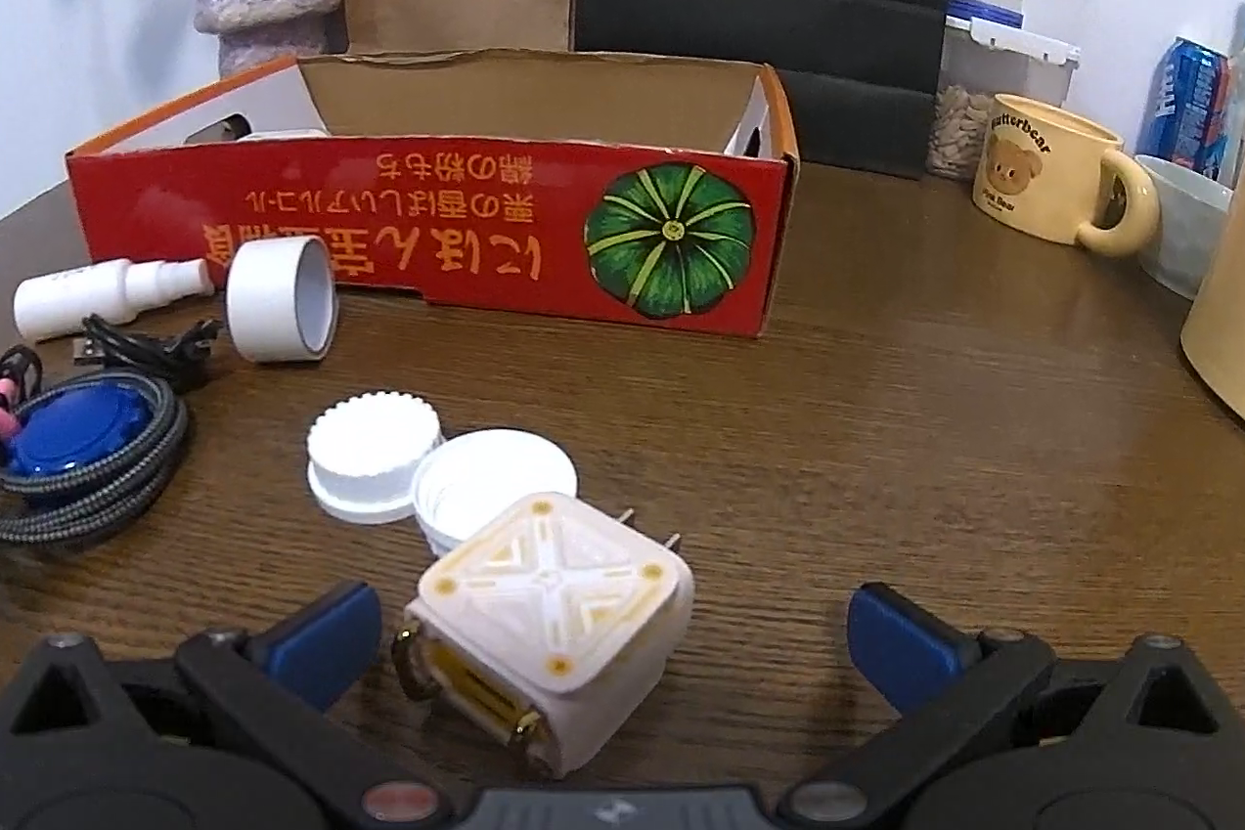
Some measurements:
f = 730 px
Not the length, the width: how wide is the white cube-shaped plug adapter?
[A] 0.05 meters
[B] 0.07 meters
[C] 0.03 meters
A
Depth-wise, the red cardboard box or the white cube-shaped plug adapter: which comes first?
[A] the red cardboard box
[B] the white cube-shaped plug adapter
B
